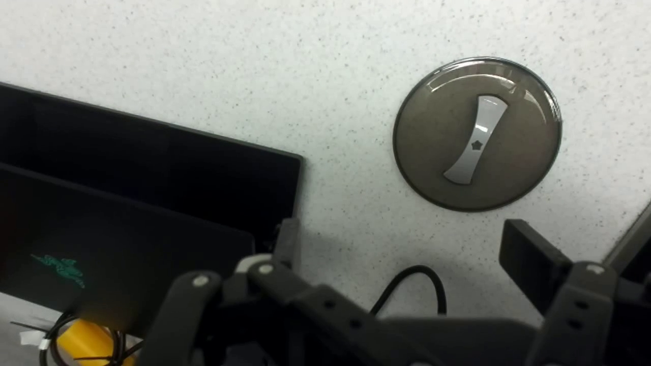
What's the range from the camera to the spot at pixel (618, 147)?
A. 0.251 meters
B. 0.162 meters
A
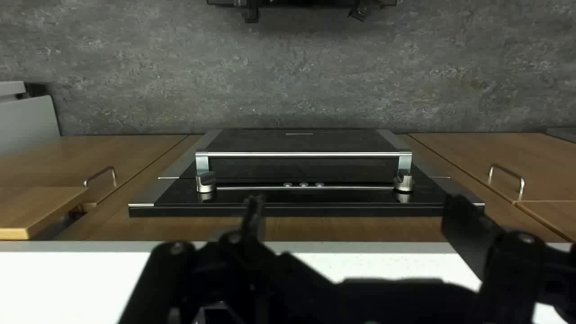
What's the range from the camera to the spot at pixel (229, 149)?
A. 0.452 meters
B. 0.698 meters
B
